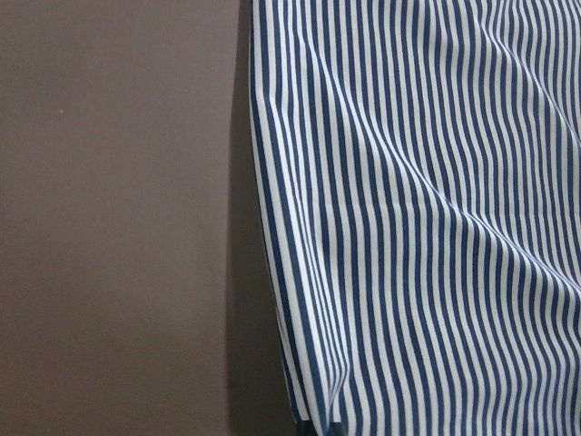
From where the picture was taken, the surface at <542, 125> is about 0.234 meters away.
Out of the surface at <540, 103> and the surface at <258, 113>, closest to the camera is the surface at <258, 113>.
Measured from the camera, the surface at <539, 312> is 0.218 meters away.
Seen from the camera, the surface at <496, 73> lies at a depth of 0.230 meters.
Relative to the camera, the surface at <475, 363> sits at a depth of 0.203 meters.
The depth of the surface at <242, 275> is 0.183 meters.
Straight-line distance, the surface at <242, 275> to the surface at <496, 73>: 0.176 meters.
